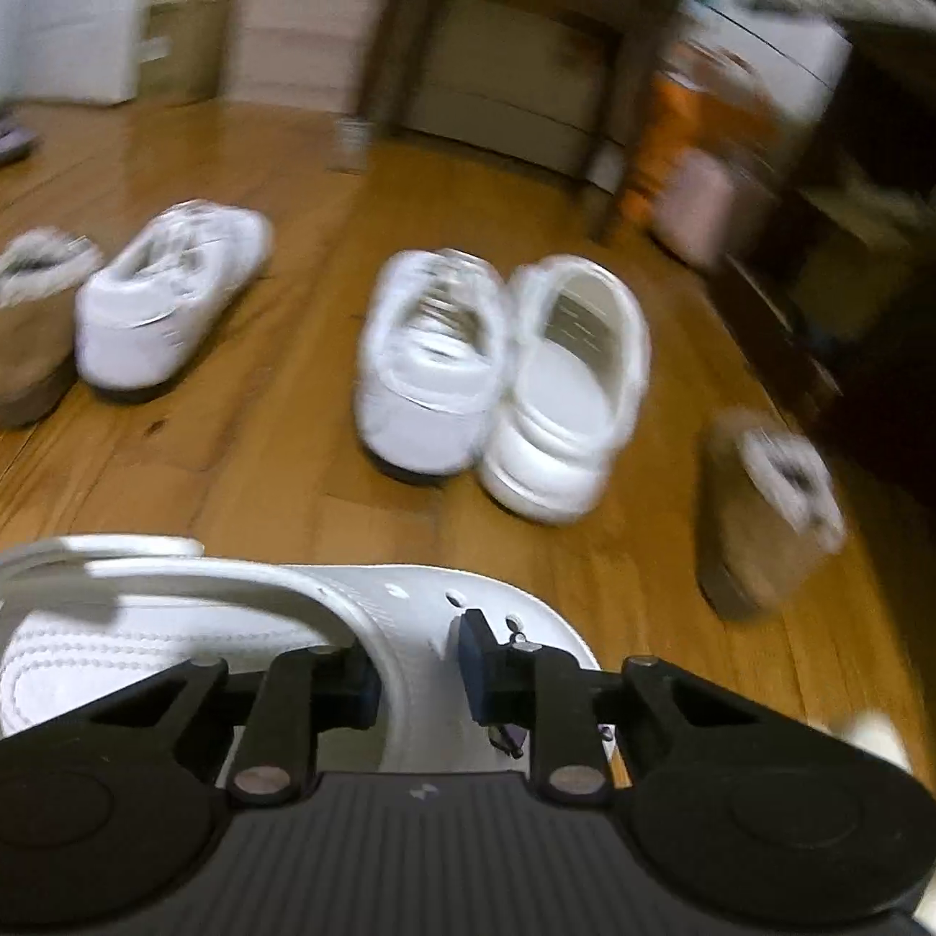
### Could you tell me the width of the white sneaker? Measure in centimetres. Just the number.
9.5

